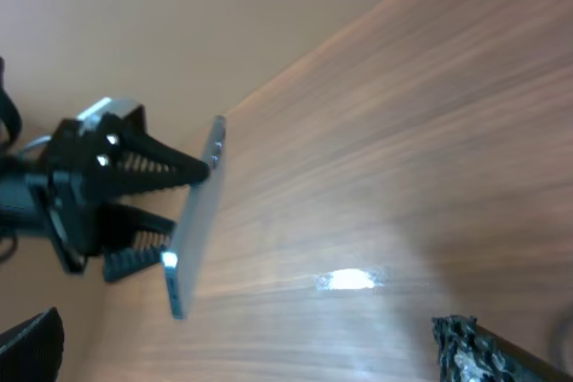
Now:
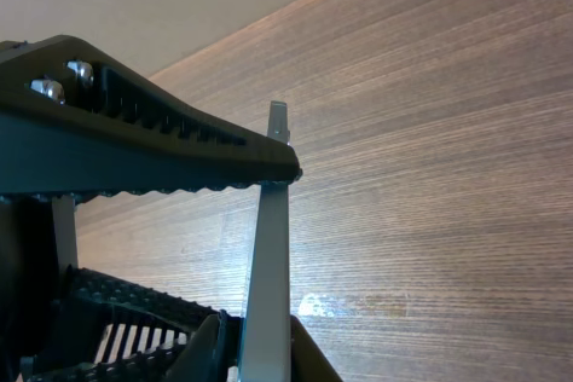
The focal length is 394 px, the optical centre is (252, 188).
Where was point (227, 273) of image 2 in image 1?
[262, 262]
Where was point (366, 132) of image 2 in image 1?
[362, 137]
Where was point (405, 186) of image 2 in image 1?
[386, 177]
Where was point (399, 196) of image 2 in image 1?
[382, 185]
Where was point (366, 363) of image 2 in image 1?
[352, 319]
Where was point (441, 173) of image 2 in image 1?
[412, 163]
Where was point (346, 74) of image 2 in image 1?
[350, 92]
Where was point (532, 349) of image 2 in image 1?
[466, 295]
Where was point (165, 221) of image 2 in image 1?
[222, 227]
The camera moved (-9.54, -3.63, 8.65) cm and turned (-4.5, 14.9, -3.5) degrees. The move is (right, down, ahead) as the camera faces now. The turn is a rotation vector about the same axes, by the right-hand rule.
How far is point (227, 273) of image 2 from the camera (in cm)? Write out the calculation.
Match in image 1: (262, 262)
Lens distortion: small
Corrected for the turn = (262, 262) rotated by (4.5, -14.9, 3.5) degrees = (155, 229)
Shift in x = 155 - 227 = -72 px
Pixels from centre = 155 - 252 = -97 px
Depth = (focal length * move right - pixels from centre * move ahead) / shift = (394 * (-9.54) - (-97) * 8.65) / (-72) = (-3758.76 - (-839.05)) / (-72) = -2919.71 / (-72) = 40.6 cm
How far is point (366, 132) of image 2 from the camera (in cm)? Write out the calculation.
Match in image 1: (362, 137)
Lens distortion: small
Corrected for the turn = (362, 137) rotated by (4.5, -14.9, 3.5) degrees = (261, 111)
Shift in x = 261 - 366 = -105 px
Pixels from centre = 261 - 252 = 9 px
Depth = (focal length * move right - pixels from centre * move ahead) / shift = (394 * (-9.54) - 9 * 8.65) / (-105) = (-3758.76 - 77.85) / (-105) = -3836.61 / (-105) = 36.5 cm
